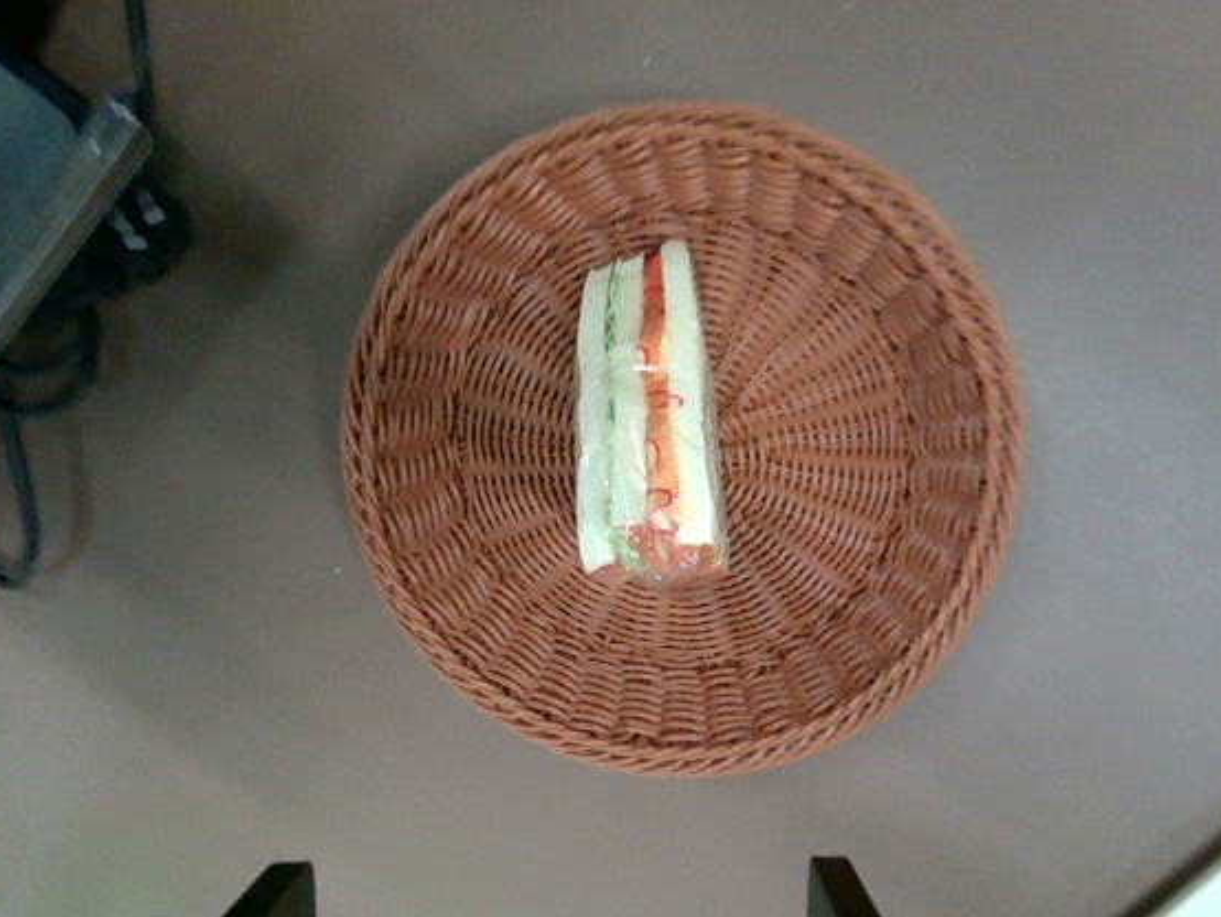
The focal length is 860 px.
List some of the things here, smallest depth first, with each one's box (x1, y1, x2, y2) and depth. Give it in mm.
wrapped sandwich: [577, 240, 727, 586], 305 mm
brown wicker basket: [344, 104, 1023, 776], 394 mm

